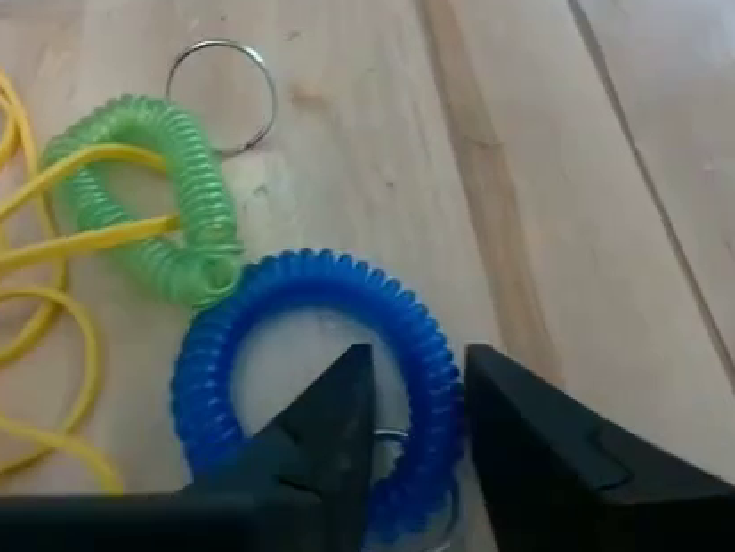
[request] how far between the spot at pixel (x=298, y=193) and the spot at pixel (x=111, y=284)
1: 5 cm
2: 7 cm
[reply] 1
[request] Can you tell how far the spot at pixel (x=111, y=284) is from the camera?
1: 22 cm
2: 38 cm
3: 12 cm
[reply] 3
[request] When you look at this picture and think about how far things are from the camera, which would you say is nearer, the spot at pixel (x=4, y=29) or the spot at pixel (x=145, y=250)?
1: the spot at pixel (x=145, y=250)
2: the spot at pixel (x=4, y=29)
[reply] 1
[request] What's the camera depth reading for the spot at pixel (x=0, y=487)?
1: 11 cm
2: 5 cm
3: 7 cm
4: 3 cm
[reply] 1
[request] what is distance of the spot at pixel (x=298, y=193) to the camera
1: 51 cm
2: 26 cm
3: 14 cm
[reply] 3
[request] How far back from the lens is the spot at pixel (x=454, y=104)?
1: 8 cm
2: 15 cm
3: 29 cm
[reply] 2
